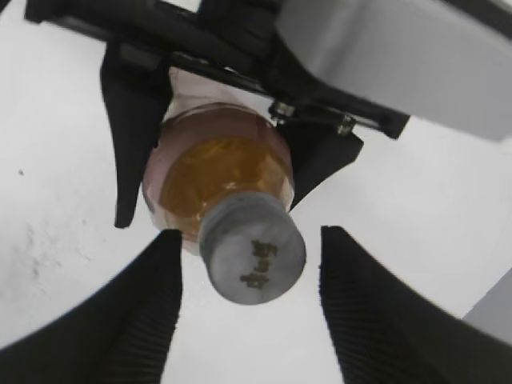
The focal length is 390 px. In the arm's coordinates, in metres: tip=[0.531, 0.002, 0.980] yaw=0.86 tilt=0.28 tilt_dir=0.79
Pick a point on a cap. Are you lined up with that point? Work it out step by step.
Cap: at (252, 257)
Where the gripper would land: (254, 259)
Error right in the image ≈ -0.005 m
Error up in the image ≈ 0.010 m
Image right, in the arm's axes = (cos(yaw), sin(yaw)) = (cos(0.86), sin(0.86)) = (0.652, 0.758)
Image up, in the arm's axes = (-sin(yaw), cos(yaw)) = (-0.758, 0.652)
Move = error right × image right + error up × image up = -0.005 × (0.652, 0.758) + 0.010 × (-0.758, 0.652) = (-0.011, 0.003) m
New position = tip + move = (0.531, 0.002) + (-0.011, 0.003) = (0.520, 0.005) m
Distance to move = √((-0.011)² + 0.003²) = 0.011 m
Lined up (within 0.02 m)? 0.011 < 0.02, so yes
